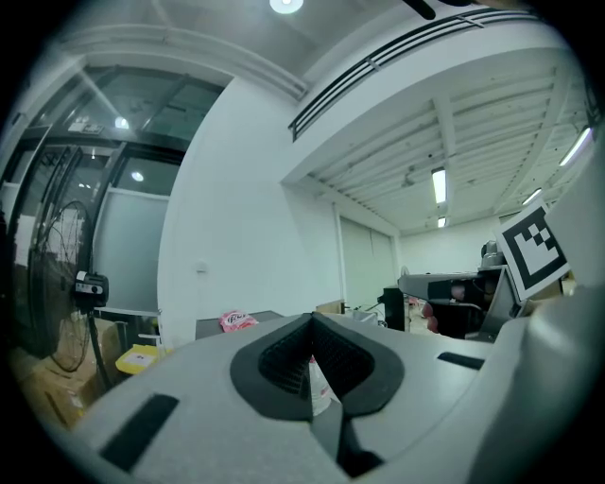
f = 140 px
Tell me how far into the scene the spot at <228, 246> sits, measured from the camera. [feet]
4.2ft
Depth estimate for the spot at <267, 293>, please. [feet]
4.8ft
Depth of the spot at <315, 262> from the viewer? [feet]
6.6ft
